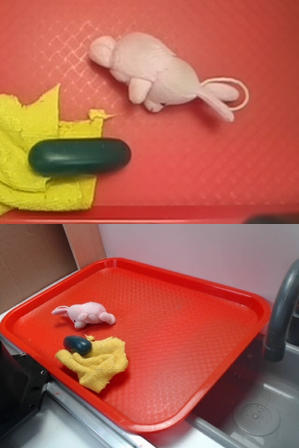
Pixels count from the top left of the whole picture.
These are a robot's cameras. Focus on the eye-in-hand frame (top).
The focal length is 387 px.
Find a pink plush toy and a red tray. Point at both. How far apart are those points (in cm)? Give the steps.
Pink plush toy: at (160, 72), depth ≈ 25.7 cm
Red tray: at (90, 219), depth ≈ 26.7 cm
Difference in the image plane ≈ 11.1 cm
Depth difference = 26.7 - 25.7 = 1.0 cm
Distance = sqrt(difference in the image plane^2 + depth difference^2) = sqrt(11.1^2 + 1.0^2) = 11.1 cm
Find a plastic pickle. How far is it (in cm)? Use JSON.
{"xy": [78, 156], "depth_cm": 25.1}
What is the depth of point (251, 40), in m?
0.30
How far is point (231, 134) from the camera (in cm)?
29.1
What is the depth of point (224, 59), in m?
0.29
